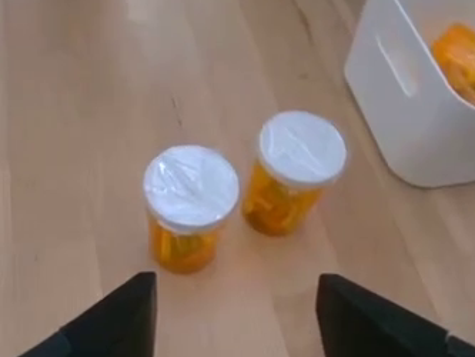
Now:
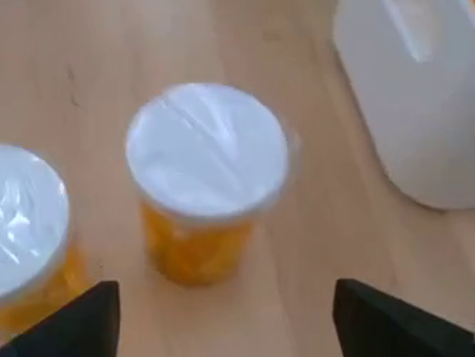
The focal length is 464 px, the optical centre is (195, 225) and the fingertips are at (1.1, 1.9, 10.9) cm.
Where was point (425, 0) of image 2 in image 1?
[408, 51]
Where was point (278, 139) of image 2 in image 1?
[341, 143]
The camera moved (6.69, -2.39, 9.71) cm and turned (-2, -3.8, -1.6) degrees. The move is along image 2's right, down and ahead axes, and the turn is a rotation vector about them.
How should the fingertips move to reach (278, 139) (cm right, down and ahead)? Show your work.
Match in image 1: (341, 143)
Lens distortion: small
With the camera's turn undone = (341, 143) rotated by (2, 3.8, 1.6) degrees = (379, 129)
Shift in x = 379 − 278 = 101 px
Pixels from centre = 379 − 195 = 184 px
Depth = (focal length × move right − pixels from centre × move ahead) ÷ shift = (464 × 6.69 − 184 × 9.71) ÷ 101 = (3104.16 − 1786.64) ÷ 101 = 1317.52 ÷ 101 = 13.0 cm
Right of the camera = (x − centre x) × depth ÷ focal length = (278 − 195) × 13.0 ÷ 464 = 2.3 cm
Down from the camera = (y − centre y) × depth ÷ focal length = (139 − 225) × 13.0 ÷ 464 = -2.4 cm
Offset = (right, down, depth) − fingertips = (2.3, -2.4, 13.0) − (1.1, 1.9, 10.9) = (1.2, -4.3, 2.1) cm
Is that point where the fingertips would close? no
